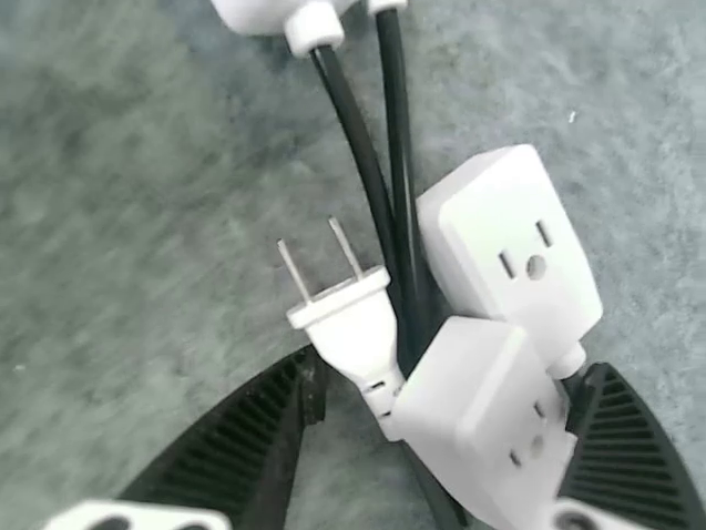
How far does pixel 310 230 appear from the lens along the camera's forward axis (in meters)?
0.12

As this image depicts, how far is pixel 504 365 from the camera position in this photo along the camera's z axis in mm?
99

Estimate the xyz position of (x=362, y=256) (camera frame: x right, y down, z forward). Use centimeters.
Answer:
(0.2, -0.2, 12.4)

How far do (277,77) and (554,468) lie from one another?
10.7 centimetres

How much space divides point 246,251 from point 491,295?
5.7cm

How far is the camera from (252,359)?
119 millimetres

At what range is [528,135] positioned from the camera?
13.5 centimetres

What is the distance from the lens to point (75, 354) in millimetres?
109

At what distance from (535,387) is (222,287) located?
7.3 cm

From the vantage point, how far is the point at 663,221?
0.488ft

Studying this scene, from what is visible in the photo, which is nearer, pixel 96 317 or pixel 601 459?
pixel 601 459

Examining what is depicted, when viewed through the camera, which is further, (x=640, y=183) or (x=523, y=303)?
(x=640, y=183)

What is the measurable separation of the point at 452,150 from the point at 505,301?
0.04 m

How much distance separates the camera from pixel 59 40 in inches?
4.09

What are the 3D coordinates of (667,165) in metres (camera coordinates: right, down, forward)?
(0.094, -0.030, 0.148)

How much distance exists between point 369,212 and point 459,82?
4.1 centimetres

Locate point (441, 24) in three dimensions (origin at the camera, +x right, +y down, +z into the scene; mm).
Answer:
(22, -60, 126)

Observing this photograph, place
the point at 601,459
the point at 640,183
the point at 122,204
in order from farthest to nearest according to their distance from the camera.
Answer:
the point at 640,183 → the point at 122,204 → the point at 601,459

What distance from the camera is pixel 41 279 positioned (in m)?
0.11

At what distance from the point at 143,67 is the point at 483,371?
0.10 metres

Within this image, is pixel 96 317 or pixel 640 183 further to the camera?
pixel 640 183

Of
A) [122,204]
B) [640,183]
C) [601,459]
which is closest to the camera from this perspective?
[601,459]

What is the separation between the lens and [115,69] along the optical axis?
0.11 meters
